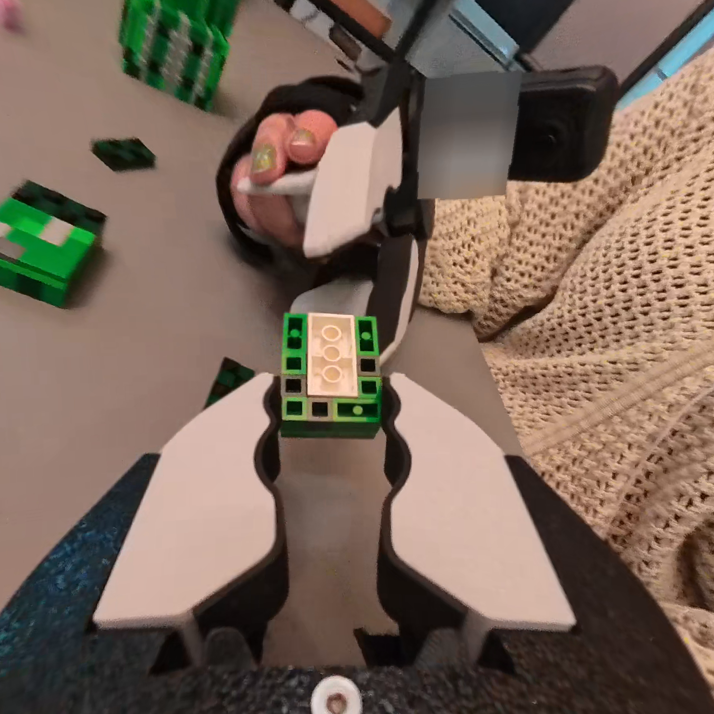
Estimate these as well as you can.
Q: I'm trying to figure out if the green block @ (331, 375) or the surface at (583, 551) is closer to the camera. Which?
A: Of the green block @ (331, 375) and the surface at (583, 551), the shallower in depth is the surface at (583, 551).
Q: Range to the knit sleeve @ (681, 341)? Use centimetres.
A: Relative to the camera, the knit sleeve @ (681, 341) sits at a depth of 27.0 cm.
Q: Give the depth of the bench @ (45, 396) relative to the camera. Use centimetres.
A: Seen from the camera, the bench @ (45, 396) lies at a depth of 14.3 cm.
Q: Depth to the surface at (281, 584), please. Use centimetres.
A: Judging by eye, the surface at (281, 584) is 6.9 cm from the camera.
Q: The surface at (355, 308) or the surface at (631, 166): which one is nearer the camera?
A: Comparing how far the surface at (355, 308) and the surface at (631, 166) are from the camera, the nearer is the surface at (355, 308).
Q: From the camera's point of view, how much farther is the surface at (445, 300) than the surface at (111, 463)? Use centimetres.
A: In this image, the surface at (445, 300) is behind the surface at (111, 463) by roughly 23.2 cm.
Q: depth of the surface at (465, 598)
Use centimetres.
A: The distance between the camera and the surface at (465, 598) comes out to 6.2 cm.
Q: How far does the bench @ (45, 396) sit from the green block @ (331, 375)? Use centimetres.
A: Between the green block @ (331, 375) and the bench @ (45, 396), the distance is 10.2 cm.
